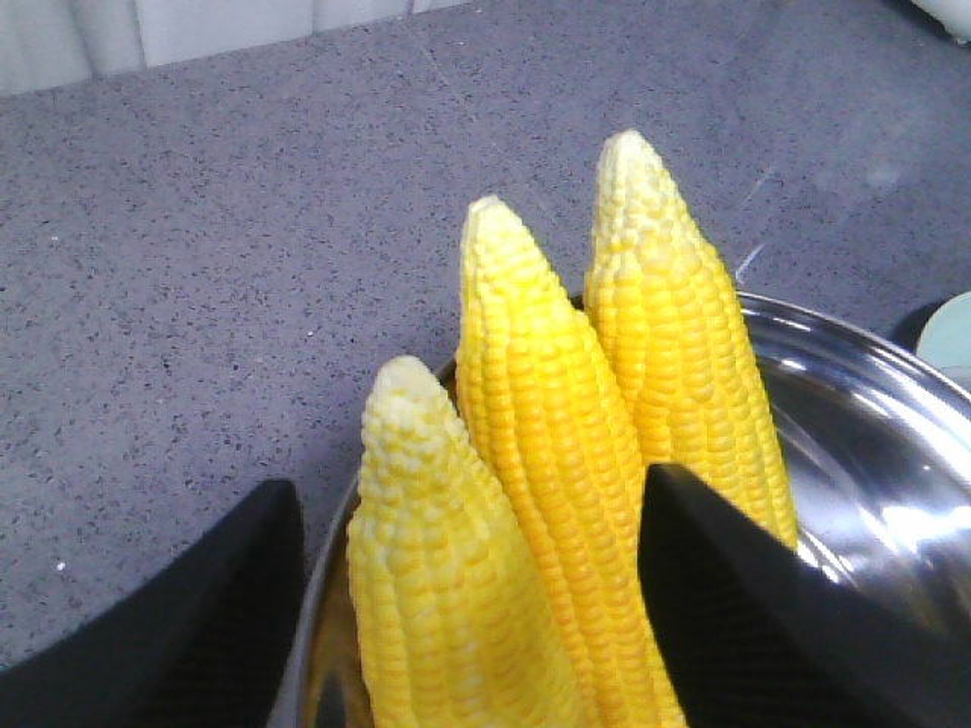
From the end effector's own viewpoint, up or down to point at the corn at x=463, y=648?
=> Down.
